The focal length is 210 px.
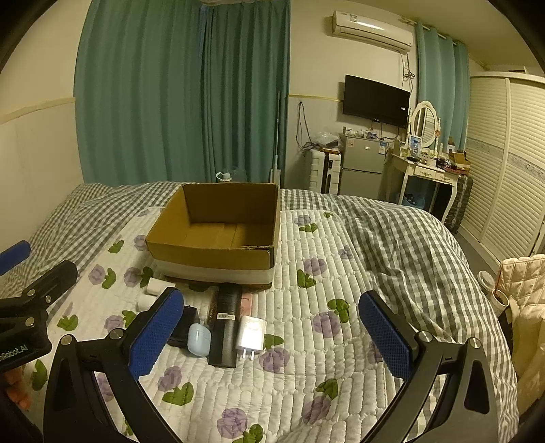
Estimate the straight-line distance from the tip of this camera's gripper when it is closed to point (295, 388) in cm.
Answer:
19.6

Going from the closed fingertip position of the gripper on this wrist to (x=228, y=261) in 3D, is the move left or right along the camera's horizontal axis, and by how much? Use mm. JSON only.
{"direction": "left", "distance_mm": 67}

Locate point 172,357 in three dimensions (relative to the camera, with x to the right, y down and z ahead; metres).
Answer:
(-0.147, 0.191, 0.244)

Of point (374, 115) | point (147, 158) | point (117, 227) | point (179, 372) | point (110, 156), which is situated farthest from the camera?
point (374, 115)

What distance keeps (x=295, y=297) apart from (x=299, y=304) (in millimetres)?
17

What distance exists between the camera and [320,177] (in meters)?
1.776

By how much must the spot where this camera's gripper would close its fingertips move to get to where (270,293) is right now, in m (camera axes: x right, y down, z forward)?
(-0.004, 0.080, 0.239)

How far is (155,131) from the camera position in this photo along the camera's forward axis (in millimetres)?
1265

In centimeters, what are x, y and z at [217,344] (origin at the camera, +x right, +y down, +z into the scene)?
(-8.1, 17.2, 27.2)

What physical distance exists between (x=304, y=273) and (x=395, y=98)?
2204 millimetres

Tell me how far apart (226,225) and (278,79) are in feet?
6.599

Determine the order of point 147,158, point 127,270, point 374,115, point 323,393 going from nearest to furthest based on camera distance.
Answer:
point 323,393 < point 127,270 < point 147,158 < point 374,115

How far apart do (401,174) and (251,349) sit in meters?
2.227

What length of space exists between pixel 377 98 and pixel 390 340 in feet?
7.504

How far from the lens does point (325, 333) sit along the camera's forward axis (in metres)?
0.280

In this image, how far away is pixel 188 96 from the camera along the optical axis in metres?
1.619

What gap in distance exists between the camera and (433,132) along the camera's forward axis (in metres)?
1.597

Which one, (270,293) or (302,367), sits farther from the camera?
(270,293)

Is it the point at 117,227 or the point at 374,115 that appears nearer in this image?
the point at 117,227

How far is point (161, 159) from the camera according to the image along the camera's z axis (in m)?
1.418

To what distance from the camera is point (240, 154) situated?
2212mm

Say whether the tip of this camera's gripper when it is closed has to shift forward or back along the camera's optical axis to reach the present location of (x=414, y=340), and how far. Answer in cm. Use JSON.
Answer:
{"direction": "back", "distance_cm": 7.1}

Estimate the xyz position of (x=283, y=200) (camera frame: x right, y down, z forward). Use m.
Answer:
(0.033, -0.081, 0.607)

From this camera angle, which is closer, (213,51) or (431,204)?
(213,51)

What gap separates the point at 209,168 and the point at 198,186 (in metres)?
2.006

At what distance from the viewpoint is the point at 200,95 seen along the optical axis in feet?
6.061

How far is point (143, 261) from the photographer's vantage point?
38.8cm
